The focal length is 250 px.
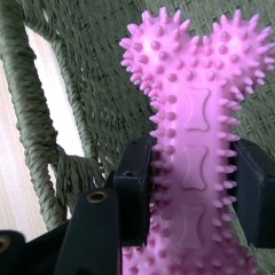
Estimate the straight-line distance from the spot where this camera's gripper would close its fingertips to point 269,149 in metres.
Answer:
0.102

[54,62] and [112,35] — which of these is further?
[54,62]

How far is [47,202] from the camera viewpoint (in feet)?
0.328

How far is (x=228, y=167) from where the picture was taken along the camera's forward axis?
7.4cm

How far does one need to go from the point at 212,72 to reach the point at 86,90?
0.120 meters

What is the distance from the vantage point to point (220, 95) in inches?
2.96

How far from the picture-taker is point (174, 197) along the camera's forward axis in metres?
0.075

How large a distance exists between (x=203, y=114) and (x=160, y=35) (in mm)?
29

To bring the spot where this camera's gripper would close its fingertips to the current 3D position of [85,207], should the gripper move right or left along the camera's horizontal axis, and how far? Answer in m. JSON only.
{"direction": "left", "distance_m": 0.034}

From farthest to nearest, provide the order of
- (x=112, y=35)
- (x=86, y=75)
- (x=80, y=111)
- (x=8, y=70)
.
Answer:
(x=112, y=35)
(x=86, y=75)
(x=80, y=111)
(x=8, y=70)

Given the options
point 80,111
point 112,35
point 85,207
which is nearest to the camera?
point 85,207

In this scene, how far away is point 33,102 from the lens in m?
0.114

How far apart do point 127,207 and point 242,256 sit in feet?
0.127

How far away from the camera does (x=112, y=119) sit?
0.667 feet

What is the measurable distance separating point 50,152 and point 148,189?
0.176 feet

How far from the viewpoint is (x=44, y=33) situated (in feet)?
0.514

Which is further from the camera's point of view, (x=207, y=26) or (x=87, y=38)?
(x=87, y=38)

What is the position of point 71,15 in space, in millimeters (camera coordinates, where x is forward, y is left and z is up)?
(221, 56, 105)

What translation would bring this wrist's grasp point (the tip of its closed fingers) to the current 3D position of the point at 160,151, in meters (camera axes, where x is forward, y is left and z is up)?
(-0.031, 0.014, 0.002)

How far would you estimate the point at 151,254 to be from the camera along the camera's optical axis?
0.076 metres

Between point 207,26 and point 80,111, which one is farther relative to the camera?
point 207,26

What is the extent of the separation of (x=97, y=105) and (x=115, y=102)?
38 millimetres

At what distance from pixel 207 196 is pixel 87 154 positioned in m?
0.089

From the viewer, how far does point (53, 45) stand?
16.6 cm

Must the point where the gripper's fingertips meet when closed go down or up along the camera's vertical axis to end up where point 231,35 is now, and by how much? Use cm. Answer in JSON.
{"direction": "up", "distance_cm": 3.8}

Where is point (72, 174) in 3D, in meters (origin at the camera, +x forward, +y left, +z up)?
(0.118, 0.029, -0.017)

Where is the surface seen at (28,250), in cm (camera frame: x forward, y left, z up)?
(5.9, 2.4, -2.5)
